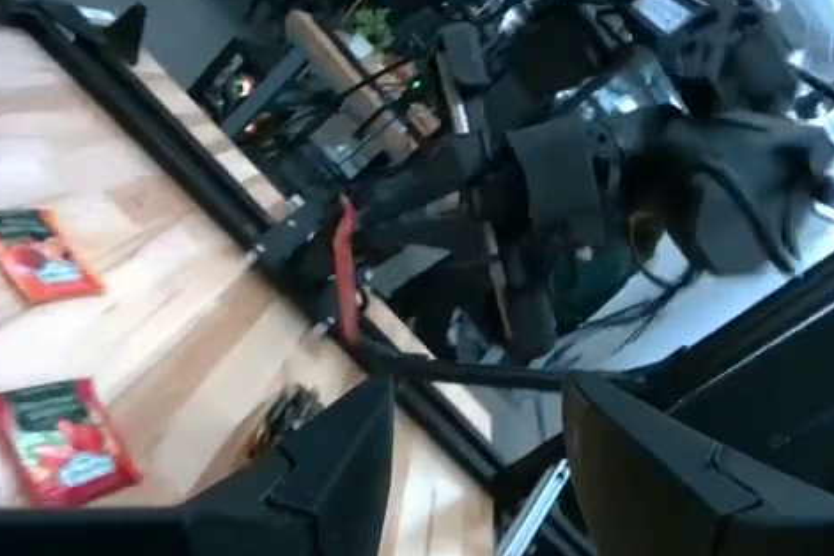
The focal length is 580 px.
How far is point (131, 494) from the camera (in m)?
0.34
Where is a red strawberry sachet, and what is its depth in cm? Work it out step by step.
Position in the image: (50, 420)
Edge pixels: (16, 462), (107, 417)
Span in pixels = √((107 - 16)² + (462 - 417)²) = 102 px
Real span ≈ 5.7 cm
Distance = focal length · real span / span in pixels = 580 · 5.7 / 102 = 32.4 cm
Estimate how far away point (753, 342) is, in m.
0.59
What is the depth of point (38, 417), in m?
0.32
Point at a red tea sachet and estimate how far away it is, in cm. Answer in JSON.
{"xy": [20, 234], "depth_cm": 39.3}
